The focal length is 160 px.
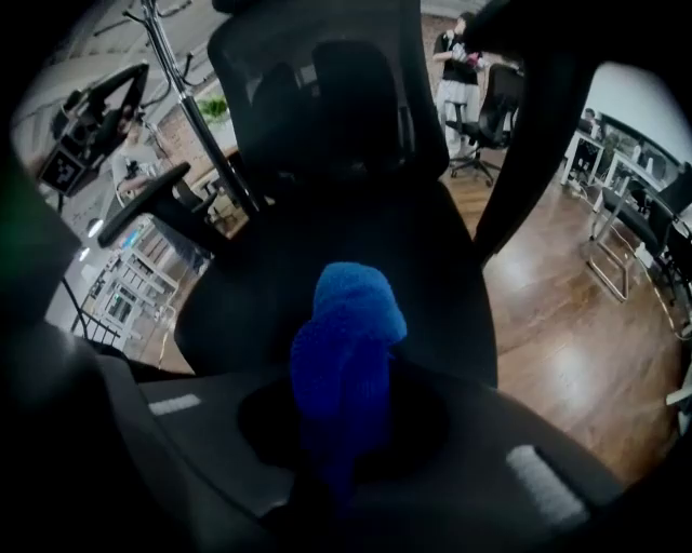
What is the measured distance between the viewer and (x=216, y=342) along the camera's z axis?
205 mm

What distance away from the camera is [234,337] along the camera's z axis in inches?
8.02

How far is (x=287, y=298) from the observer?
222 mm

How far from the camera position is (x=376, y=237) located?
251mm

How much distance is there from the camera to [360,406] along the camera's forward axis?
6.0 centimetres

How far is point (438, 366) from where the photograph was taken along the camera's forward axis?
13.1 cm

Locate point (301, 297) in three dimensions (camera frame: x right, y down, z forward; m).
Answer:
(-0.063, 0.033, 0.217)

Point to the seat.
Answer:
(442, 313)

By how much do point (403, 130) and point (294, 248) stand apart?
308 mm

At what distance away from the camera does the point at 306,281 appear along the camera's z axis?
0.760ft

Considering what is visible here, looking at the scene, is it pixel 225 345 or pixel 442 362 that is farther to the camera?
pixel 225 345

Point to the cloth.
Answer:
(347, 334)

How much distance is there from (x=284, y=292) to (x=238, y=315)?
88mm

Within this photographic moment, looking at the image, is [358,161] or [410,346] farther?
[358,161]

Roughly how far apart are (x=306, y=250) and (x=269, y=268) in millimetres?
73

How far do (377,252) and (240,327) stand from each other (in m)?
0.23

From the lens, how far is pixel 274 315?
210 millimetres

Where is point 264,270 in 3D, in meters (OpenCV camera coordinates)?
(-0.145, -0.005, 0.270)
